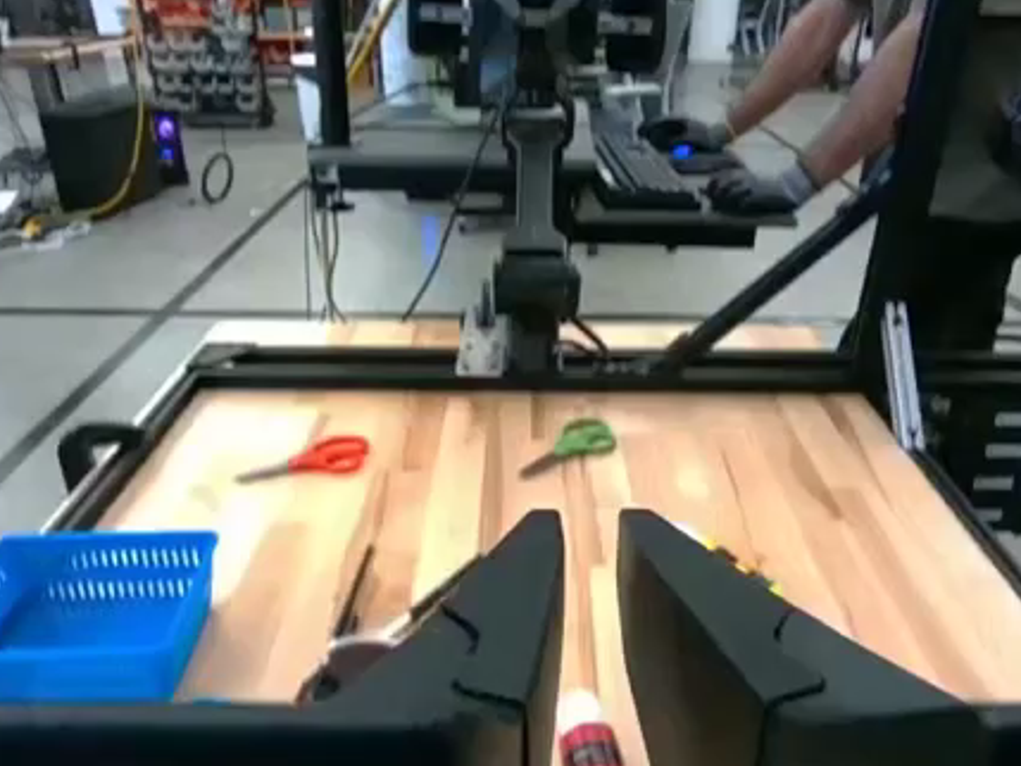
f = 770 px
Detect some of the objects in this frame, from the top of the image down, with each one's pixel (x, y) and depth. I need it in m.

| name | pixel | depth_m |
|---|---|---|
| black computer tower | [89, 139] | 4.057 |
| black desk | [412, 158] | 1.203 |
| black keyboard | [634, 174] | 1.291 |
| green scissors | [591, 436] | 0.752 |
| red scissors | [334, 453] | 0.727 |

